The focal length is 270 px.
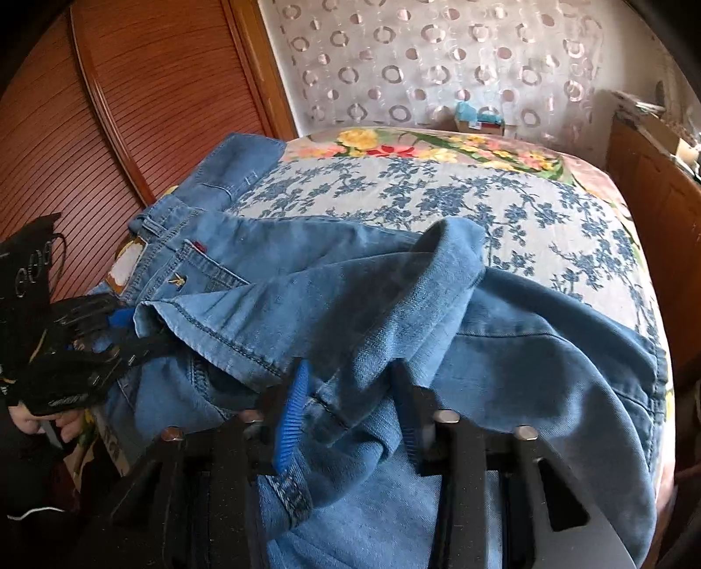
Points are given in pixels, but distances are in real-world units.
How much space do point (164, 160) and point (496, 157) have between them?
3.676 ft

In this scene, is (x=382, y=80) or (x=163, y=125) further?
(x=382, y=80)

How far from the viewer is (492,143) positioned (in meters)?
0.85

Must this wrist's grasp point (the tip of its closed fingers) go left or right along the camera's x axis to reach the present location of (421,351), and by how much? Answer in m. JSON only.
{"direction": "right", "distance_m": 0.035}

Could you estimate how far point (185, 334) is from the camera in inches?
5.19

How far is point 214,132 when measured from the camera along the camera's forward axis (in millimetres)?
736

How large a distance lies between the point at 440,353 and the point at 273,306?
0.10 metres

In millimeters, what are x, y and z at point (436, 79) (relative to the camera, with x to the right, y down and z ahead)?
(553, -1360, 1199)

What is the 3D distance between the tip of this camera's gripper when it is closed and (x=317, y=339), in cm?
2.7

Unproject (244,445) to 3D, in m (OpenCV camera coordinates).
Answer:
(-0.028, 0.041, 0.061)

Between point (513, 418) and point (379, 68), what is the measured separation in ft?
6.30

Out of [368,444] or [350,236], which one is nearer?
[368,444]

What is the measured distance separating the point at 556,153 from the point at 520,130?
2.094ft

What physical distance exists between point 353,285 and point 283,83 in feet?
7.04

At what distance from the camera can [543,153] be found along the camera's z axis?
77.4 cm

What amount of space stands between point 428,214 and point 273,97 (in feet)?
6.43

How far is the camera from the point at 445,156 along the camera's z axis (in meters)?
0.80

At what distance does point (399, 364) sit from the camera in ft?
0.36

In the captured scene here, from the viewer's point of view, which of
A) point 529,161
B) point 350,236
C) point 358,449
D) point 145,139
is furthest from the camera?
point 529,161

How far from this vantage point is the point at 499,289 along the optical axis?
0.15m

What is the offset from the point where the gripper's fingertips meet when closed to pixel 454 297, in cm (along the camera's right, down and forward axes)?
(5.7, -3.6, 1.1)

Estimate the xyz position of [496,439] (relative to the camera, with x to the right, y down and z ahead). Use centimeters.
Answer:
(4.5, 4.4, 6.4)

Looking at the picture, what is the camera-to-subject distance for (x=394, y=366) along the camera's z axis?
11.1cm

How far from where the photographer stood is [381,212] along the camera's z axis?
0.26 m

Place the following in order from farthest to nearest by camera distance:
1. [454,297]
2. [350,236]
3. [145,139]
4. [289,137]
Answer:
1. [289,137]
2. [145,139]
3. [350,236]
4. [454,297]

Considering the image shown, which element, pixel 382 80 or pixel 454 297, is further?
pixel 382 80

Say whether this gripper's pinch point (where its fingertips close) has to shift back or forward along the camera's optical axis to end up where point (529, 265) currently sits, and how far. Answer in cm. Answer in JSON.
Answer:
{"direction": "forward", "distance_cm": 5.2}
